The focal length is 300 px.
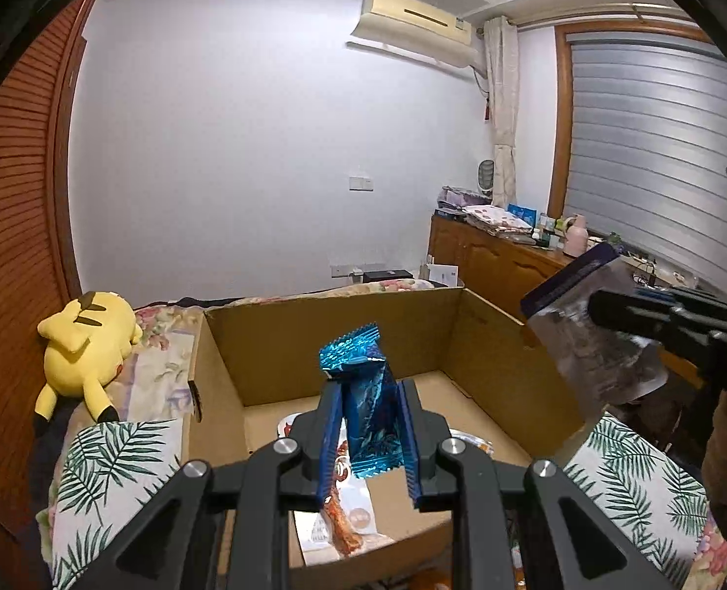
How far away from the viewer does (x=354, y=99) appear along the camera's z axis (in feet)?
5.390

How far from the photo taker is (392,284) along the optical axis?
1339 mm

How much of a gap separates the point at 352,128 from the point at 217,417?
75.74 inches

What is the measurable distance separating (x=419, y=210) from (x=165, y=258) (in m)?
1.787

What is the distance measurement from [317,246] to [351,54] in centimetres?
135.1

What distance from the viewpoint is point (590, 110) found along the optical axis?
121.3 centimetres

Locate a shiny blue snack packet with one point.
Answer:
(367,377)

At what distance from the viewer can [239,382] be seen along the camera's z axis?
0.295 m

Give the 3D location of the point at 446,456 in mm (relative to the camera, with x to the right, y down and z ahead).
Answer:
(22, 44, 71)

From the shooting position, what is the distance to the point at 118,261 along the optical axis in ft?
4.725

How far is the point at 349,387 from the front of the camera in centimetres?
11.8

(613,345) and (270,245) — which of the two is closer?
(613,345)

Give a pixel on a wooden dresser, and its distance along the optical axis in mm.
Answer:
(492, 264), 1693 mm

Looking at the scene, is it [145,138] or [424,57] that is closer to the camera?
[145,138]

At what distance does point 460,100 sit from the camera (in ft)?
6.178

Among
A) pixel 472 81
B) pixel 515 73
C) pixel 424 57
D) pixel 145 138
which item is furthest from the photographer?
pixel 472 81

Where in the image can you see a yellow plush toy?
(87, 348)

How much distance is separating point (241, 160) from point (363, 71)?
0.970m

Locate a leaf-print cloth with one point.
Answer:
(114, 470)

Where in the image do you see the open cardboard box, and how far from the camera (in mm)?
(288,349), 304 mm

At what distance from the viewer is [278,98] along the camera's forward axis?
1474 mm

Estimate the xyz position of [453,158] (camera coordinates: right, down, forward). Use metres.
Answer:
(0.674, -1.055, 2.072)
